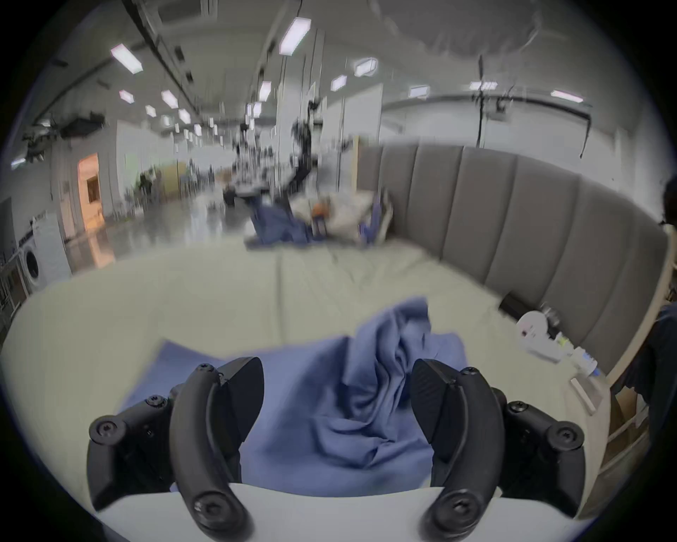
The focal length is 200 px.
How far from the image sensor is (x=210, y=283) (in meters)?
0.40

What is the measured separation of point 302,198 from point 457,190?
0.56 meters

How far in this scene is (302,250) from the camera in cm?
57.9

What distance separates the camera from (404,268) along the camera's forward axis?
0.50 meters

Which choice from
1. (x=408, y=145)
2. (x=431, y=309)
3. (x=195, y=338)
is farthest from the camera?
(x=408, y=145)

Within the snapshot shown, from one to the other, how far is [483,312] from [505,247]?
0.589 ft

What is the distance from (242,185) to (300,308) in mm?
4032

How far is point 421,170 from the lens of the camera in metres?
0.54

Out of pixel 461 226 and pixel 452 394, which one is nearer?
pixel 452 394

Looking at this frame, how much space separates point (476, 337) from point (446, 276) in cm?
21.6

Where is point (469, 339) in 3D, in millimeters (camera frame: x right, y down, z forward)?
(225, 117, 284)

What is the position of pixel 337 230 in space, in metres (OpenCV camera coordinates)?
(-0.003, -0.134, 0.641)

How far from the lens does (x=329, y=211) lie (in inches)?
26.27

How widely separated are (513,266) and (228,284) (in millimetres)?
672

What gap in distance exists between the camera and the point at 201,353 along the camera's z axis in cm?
23.4

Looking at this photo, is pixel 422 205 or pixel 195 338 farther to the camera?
pixel 422 205

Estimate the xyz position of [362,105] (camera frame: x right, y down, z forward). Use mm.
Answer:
(317, -2201, 2039)

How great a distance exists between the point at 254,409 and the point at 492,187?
0.58m

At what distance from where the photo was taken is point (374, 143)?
69.4 cm

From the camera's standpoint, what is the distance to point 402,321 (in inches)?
9.32

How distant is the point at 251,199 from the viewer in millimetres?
3318

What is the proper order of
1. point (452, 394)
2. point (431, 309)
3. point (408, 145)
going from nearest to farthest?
point (452, 394) → point (431, 309) → point (408, 145)

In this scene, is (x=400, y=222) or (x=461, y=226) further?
(x=400, y=222)
